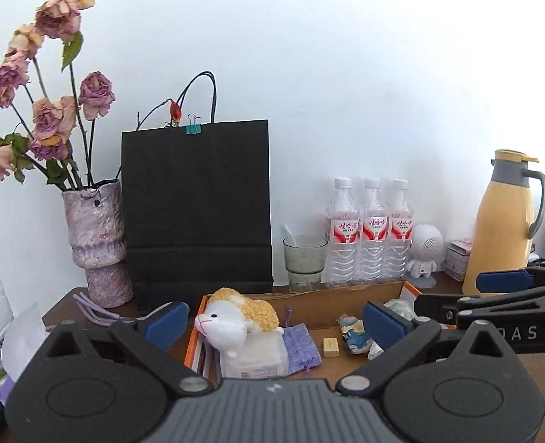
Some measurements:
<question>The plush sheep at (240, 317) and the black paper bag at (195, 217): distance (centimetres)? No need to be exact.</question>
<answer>18 cm</answer>
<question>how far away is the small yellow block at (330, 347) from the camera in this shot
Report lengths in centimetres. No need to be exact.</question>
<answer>34 cm</answer>
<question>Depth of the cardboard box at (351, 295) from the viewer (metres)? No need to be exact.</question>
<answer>0.40 m</answer>
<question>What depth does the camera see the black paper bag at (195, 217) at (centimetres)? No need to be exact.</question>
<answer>42 cm</answer>
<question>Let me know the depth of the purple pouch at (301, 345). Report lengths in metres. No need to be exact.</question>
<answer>0.34 m</answer>
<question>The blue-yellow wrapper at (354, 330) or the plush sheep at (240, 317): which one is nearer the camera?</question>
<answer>the plush sheep</answer>
